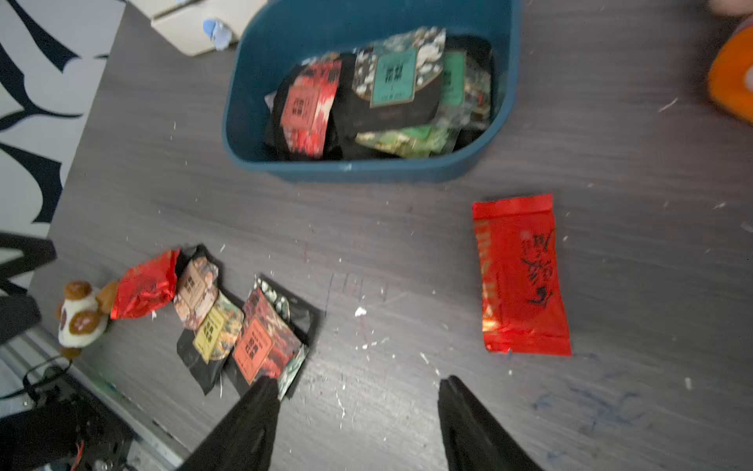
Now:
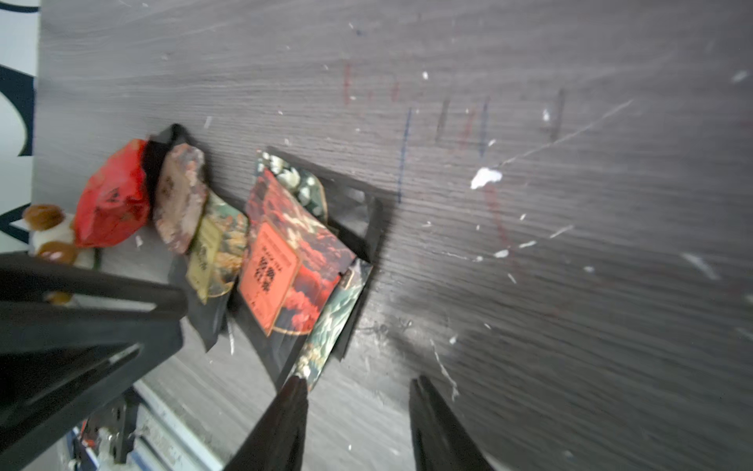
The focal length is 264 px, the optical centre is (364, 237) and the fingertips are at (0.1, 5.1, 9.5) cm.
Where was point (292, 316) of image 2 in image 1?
[265, 373]
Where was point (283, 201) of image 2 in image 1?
[266, 309]
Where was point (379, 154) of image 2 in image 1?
[318, 291]
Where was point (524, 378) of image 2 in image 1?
[370, 404]
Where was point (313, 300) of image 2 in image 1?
[278, 365]
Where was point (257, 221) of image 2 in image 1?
[250, 317]
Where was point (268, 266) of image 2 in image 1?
[254, 343]
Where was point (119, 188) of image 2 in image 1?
[156, 283]
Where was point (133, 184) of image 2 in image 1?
[167, 282]
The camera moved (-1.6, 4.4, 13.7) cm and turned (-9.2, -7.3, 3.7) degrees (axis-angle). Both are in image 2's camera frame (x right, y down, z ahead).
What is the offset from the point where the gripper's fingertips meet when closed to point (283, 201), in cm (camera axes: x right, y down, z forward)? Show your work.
Match in image 1: (266, 309)
Lens distortion: small, but non-square pixels can throw off triangulation
Depth by eye ≈ 13.5 cm
Right of the camera = (x - centre x) · depth / focal length = (283 - 364) · 13.5 / 264 = -4.1 cm
Down from the camera = (y - centre y) · depth / focal length = (201 - 237) · 13.5 / 264 = -1.8 cm
Offset = (right, down, depth) - fingertips = (-4.1, -1.8, 13.5) - (0.1, 5.1, 9.5) = (-4.2, -6.9, 4.0) cm
Would closing now pinch that exact spot? no
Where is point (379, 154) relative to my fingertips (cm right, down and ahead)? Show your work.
Match in image 1: (318, 291)
Lens distortion: small, but non-square pixels can throw off triangulation
Depth by eye ≈ 12.0 cm
Right of the camera ≈ 0.7 cm
Down from the camera ≈ -3.5 cm
Offset = (right, down, depth) - fingertips = (0.7, -3.5, 12.0) - (0.1, 5.1, 9.5) = (0.6, -8.6, 2.5) cm
Would closing now pinch that exact spot? no
